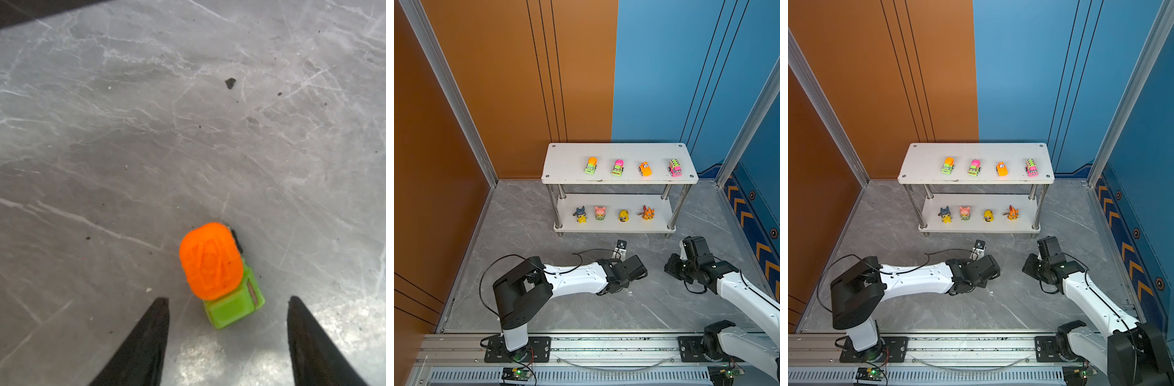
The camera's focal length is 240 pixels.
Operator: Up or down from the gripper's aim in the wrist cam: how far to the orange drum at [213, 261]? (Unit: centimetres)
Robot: 1.0 cm up.
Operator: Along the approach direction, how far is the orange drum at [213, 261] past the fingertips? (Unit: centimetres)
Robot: Approximately 1.6 cm.
